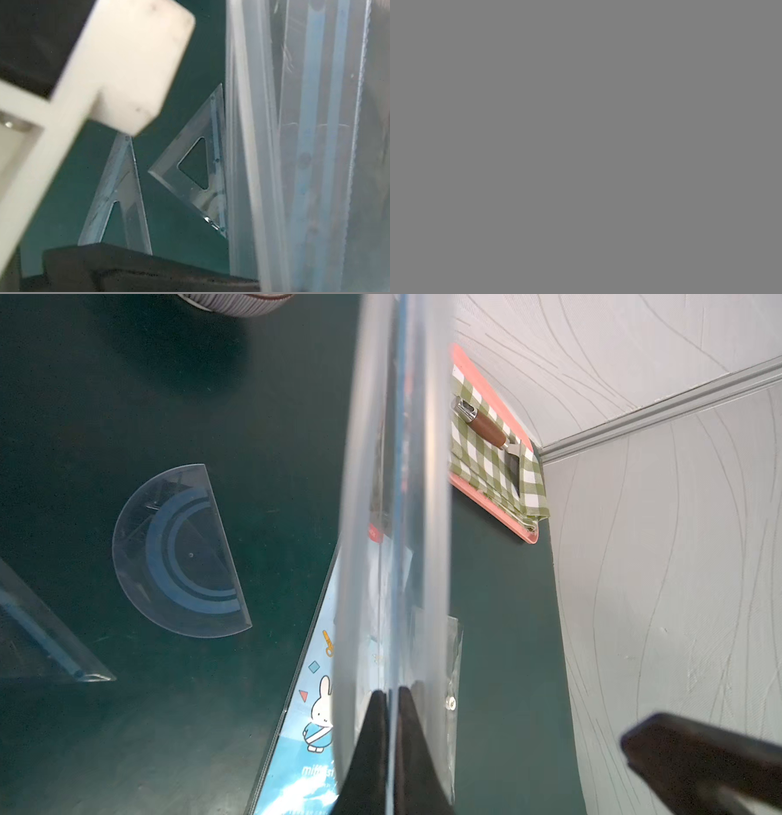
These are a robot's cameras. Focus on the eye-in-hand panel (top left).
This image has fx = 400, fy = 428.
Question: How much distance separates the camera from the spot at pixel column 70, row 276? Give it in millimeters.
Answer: 102 mm

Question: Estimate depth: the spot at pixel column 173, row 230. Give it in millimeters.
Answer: 313 mm

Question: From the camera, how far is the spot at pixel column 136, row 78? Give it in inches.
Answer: 3.7 in

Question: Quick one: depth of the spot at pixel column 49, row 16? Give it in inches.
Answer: 3.5 in

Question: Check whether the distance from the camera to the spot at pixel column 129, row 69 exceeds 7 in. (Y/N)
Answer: N

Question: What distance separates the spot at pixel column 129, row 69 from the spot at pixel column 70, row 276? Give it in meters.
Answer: 0.047 m

